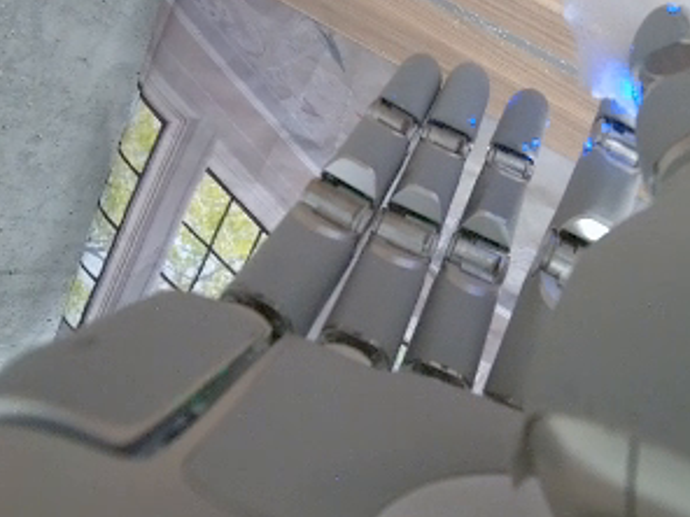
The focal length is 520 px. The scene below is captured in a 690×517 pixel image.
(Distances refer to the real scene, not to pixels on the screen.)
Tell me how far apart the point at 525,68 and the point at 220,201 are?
46.0 cm

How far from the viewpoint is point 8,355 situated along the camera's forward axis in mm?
1017

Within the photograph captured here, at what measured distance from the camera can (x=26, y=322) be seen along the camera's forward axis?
3.348ft

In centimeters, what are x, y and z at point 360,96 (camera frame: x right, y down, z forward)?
(2.5, -19.7, 69.1)

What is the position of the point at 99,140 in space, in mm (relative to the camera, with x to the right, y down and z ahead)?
(-382, -177, 952)

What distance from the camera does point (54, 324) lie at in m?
1.08

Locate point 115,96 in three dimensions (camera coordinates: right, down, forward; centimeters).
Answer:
(-35.4, -24.2, 93.9)

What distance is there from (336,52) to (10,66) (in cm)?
41.1

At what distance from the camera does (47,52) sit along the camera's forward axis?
80.3 centimetres

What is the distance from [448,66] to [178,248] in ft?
1.44

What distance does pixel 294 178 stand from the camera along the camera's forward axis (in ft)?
2.35

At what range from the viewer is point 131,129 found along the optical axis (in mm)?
805

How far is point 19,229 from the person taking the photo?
0.91m

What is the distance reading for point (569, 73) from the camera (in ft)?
1.27

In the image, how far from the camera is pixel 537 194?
0.63 m

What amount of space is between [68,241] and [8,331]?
0.522 ft
